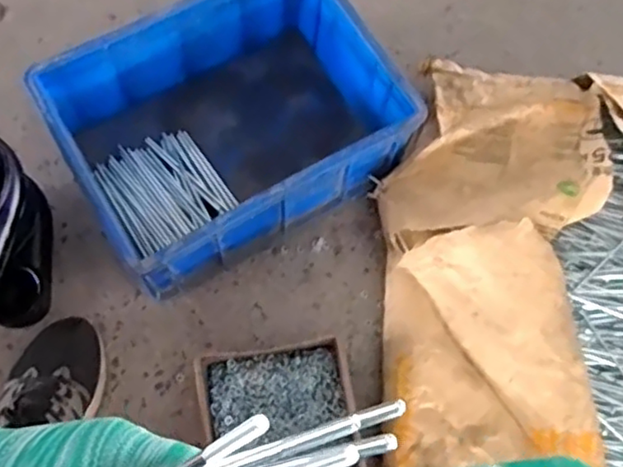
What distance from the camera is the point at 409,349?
0.758m

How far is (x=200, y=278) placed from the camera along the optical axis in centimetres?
83.2

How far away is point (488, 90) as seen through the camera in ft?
2.913

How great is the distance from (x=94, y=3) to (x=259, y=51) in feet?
0.835

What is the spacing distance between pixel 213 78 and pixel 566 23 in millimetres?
547

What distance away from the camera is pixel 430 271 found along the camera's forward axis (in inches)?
31.06

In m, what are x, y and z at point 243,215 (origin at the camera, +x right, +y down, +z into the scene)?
(-0.078, -0.018, 0.737)

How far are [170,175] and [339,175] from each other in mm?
230

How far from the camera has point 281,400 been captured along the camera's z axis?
2.509 ft

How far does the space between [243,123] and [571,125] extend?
0.441 m

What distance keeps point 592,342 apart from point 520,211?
0.191 metres

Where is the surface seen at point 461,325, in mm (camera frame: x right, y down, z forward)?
(182, 114, 766)

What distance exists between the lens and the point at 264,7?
90.0 cm

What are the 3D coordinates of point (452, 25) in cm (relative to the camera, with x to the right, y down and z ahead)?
(21.5, -31.2, 100.7)

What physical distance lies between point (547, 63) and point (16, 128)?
78.5 centimetres

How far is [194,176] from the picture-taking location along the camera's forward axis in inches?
34.53

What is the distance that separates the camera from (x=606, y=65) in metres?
0.990

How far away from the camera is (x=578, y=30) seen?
1012 mm
